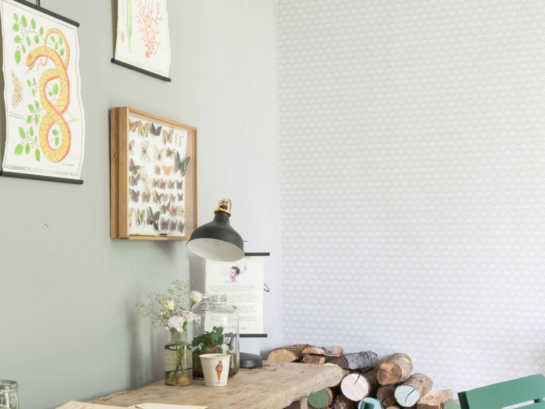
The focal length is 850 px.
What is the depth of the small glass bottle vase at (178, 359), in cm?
257.0
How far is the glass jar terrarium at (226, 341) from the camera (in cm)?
270.7
